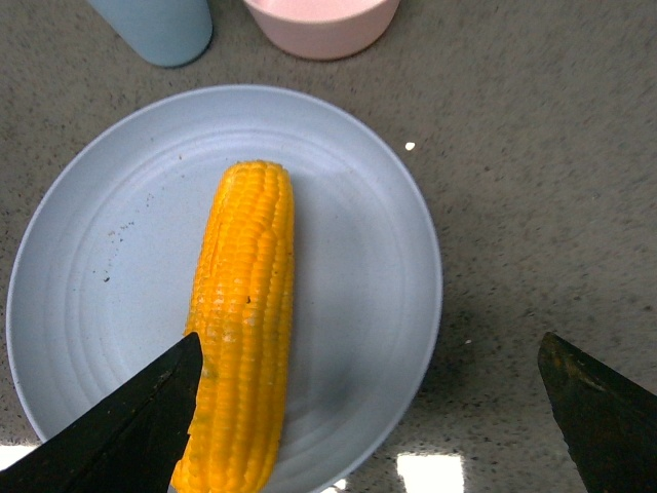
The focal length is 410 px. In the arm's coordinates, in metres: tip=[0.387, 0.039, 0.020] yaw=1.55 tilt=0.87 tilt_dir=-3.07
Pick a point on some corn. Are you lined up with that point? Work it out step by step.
Corn: at (240, 307)
Spot straight below the gripper: (366, 370)
Error right in the image ≈ -0.053 m
Error up in the image ≈ 0.023 m
Image right, in the arm's axes = (cos(yaw), sin(yaw)) = (cos(1.55), sin(1.55)) = (0.021, 1.000)
Image up, in the arm's axes = (-sin(yaw), cos(yaw)) = (-1.000, 0.021)
Move = error right * image right + error up * image up = -0.053 * (0.021, 1.000) + 0.023 * (-1.000, 0.021) = (-0.024, -0.053) m
Goal = tip + move = (0.387, 0.039) + (-0.024, -0.053) = (0.363, -0.014) m
Length of the move = sqrt((-0.024)^2 + (-0.053)^2) = 0.058 m
Lined up (within 0.02 m)? 0.058 >= 0.02, so no
